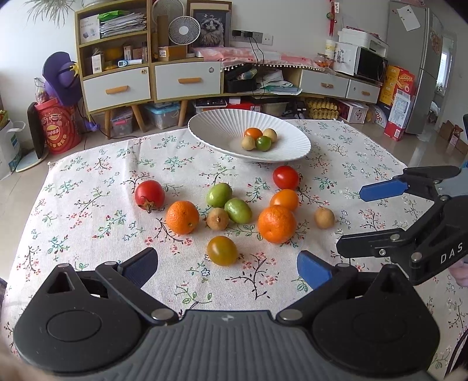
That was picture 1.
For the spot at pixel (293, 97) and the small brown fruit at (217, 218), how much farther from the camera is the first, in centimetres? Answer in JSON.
{"value_cm": 105.9}
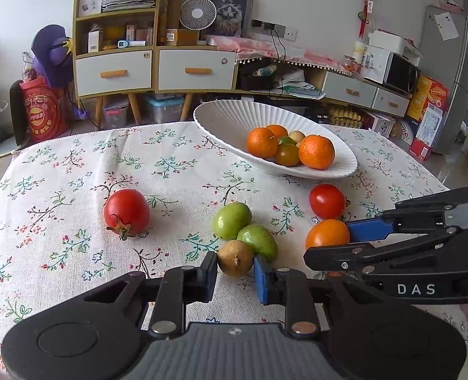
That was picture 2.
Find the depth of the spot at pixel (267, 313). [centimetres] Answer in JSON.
{"value_cm": 14.2}
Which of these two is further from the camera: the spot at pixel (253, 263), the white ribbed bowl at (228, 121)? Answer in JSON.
{"value": "white ribbed bowl at (228, 121)"}
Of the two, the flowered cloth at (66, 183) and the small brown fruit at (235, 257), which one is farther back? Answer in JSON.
{"value": "flowered cloth"}
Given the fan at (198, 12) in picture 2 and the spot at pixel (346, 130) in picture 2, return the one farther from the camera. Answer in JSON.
{"value": "fan at (198, 12) in picture 2"}
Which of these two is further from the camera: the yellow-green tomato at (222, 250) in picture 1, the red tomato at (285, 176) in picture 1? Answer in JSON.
{"value": "red tomato"}
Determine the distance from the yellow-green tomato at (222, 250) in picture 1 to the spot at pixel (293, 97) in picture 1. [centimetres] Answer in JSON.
{"value_cm": 138.8}
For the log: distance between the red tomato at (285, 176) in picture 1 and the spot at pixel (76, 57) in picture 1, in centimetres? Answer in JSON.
{"value_cm": 134.0}
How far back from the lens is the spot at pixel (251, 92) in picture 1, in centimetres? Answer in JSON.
{"value_cm": 116.4}
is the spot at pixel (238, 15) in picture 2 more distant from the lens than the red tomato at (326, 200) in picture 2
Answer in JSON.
{"value": true}
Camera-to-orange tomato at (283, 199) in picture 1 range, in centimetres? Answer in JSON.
{"value_cm": 25.0}
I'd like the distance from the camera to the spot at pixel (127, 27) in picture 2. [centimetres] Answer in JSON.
{"value_cm": 86.4}
